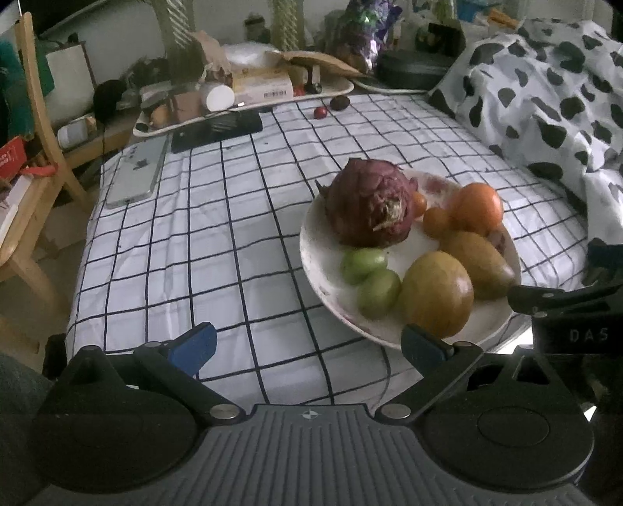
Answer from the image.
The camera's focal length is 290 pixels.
Question: Which sits in front relative to the camera, the plate near [315, 249] or the checked bed sheet near [218, 241]?
Answer: The plate

Question: Which sits in front relative to the camera, the point at [285, 189] or the point at [473, 320]?
Answer: The point at [473, 320]

Question: Which sits in front relative to the camera, the point at [441, 304] or the point at [111, 380]?
Answer: The point at [111, 380]

Question: Which sits in front relative to the camera, the point at [306, 119] or the point at [516, 214]?
Answer: The point at [516, 214]

